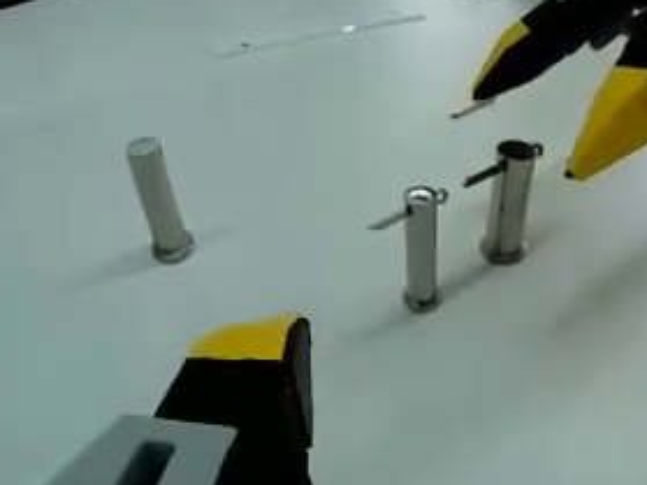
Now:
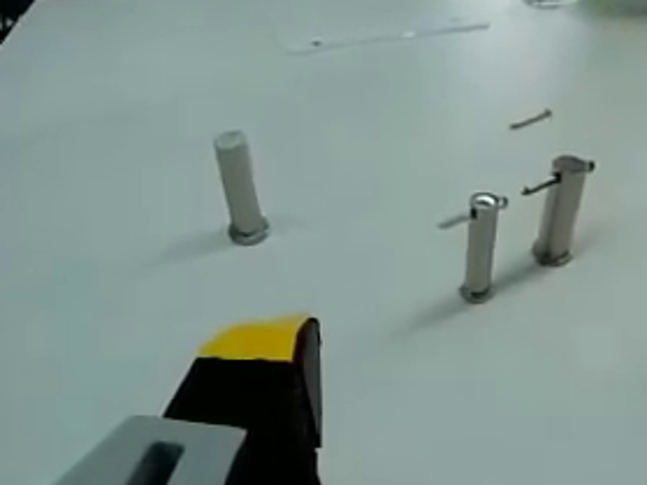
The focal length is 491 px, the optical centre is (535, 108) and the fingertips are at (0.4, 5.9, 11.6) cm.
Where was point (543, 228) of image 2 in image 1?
[491, 223]
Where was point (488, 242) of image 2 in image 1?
[429, 242]
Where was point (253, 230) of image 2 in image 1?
[177, 246]
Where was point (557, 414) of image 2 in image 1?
[524, 432]
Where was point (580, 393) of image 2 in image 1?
[548, 406]
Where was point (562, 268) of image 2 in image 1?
[514, 266]
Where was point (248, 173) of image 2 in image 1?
[166, 183]
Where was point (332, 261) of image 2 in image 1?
[265, 272]
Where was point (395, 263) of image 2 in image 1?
[330, 271]
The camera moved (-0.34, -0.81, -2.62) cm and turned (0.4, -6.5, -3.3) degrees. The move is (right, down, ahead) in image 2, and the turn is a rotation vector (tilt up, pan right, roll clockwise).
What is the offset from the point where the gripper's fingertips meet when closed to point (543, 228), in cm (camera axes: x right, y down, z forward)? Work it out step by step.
Match in image 1: (491, 223)
Lens distortion: small
Without the rotation = (491, 223) rotated by (-0.4, 6.5, 3.3) degrees = (540, 225)
Parallax in x = 540 - 543 = -3 px, too small to triangulate
Depth by eye ≈ 27.6 cm
Right of the camera ≈ 0.5 cm
Down from the camera ≈ 6.9 cm
From the fingertips = (right, down, depth) - fingertips = (0.5, 6.9, 27.6) - (0.4, 5.9, 11.6) = (0.1, 1.0, 16.0) cm
Is that point where the fingertips would close? no
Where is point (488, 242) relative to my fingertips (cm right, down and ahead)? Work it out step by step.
Match in image 1: (429, 242)
Lens distortion: too large to triangulate
Depth by eye ≈ 23.1 cm
Right of the camera ≈ -2.3 cm
Down from the camera ≈ 6.5 cm
From the fingertips = (right, down, depth) - fingertips = (-2.3, 6.5, 23.1) - (0.4, 5.9, 11.6) = (-2.7, 0.6, 11.5) cm
Is that point where the fingertips would close? no
